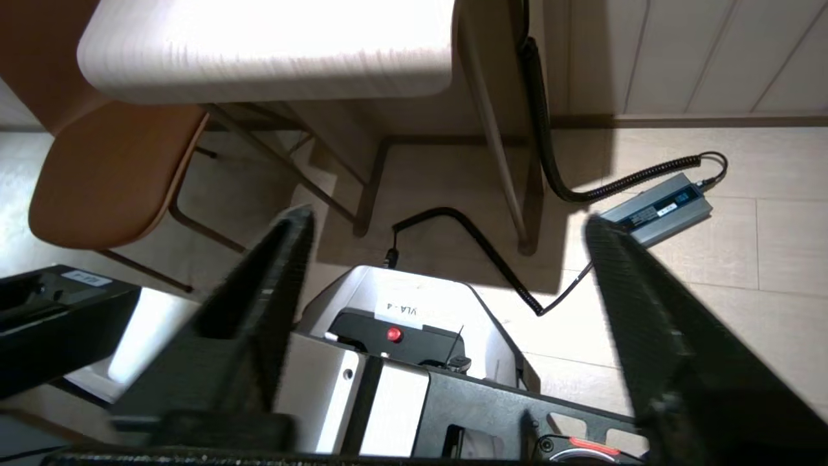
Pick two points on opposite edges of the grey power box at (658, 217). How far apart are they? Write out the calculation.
Physical size ≈ 11.1 cm
Edges: (645, 191), (668, 235)
Size in pixels = √((668 − 645)² + (235 − 191)²) = 50 px
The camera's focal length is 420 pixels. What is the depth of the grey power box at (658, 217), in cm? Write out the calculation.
Depth = focal length × physical size / size in pixels = 420 × 11.1 / 50 = 93.2 cm
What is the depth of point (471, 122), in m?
1.117
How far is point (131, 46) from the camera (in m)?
0.457
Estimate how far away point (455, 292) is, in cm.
78.9
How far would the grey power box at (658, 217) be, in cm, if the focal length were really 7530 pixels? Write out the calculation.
Depth = focal length × physical size / size in pixels = 7530 × 11.1 / 50 = 1671.7 cm
